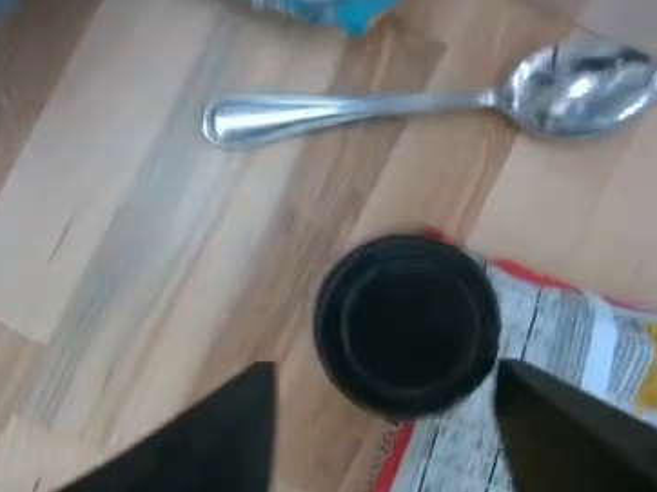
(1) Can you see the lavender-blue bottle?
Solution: no
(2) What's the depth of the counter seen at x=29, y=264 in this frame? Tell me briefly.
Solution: Estimated at 237 mm.
